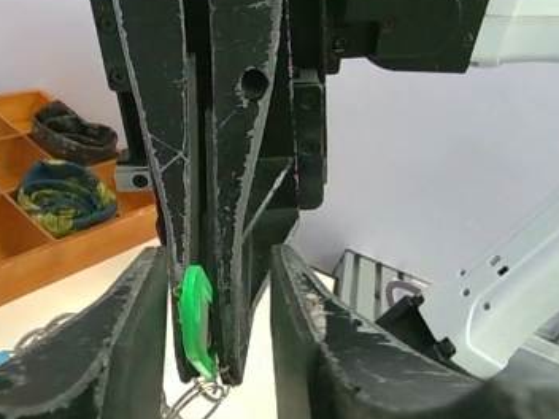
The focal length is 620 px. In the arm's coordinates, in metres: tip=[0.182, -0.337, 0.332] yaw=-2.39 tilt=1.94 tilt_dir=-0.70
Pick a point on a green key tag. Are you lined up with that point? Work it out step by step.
Green key tag: pixel (194, 294)
Going straight down, the gripper lands at: (207, 285)
Error right in the image ≈ -0.005 m
Error up in the image ≈ -0.011 m
Image right, in the arm's axes = (cos(yaw), sin(yaw)) = (cos(-2.39), sin(-2.39)) = (-0.731, -0.683)
Image up, in the arm's axes = (-sin(yaw), cos(yaw)) = (0.683, -0.731)
Move = error right × image right + error up × image up = -0.005 × (-0.731, -0.683) + (-0.011) × (0.683, -0.731) = (-0.004, 0.011) m
New position = tip + move = (0.182, -0.337) + (-0.004, 0.011) = (0.178, -0.326) m
Distance to move = √((-0.004)² + 0.011²) = 0.012 m
Lined up (within 0.02 m)? 0.012 < 0.02, so yes
